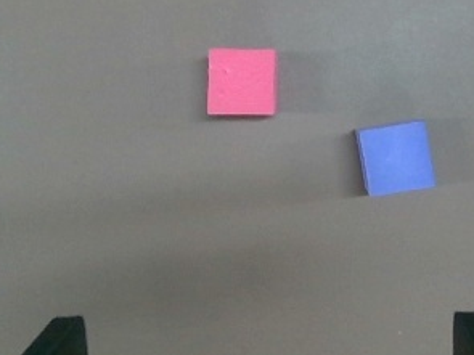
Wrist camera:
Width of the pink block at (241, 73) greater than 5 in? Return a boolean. false
